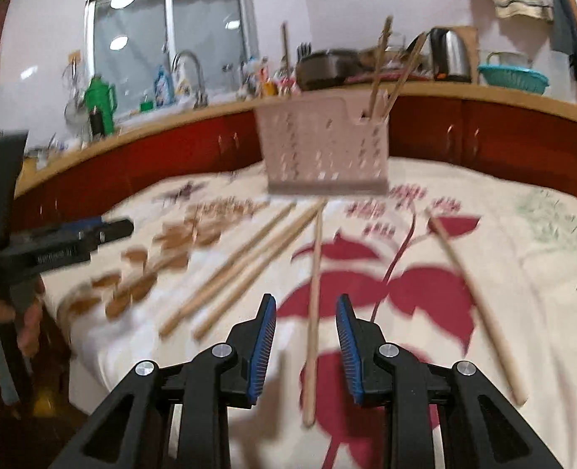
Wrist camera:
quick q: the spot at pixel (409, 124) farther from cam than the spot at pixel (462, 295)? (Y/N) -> Y.
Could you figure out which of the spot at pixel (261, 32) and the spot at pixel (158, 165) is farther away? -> That's the spot at pixel (261, 32).
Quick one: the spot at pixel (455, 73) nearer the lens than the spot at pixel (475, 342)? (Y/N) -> N.
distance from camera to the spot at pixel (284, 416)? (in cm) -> Around 11.0 cm.
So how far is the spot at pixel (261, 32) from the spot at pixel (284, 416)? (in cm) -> Roughly 187.3 cm in a straight line.
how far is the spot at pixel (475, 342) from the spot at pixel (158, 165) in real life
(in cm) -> Best guess: 96.6 cm.
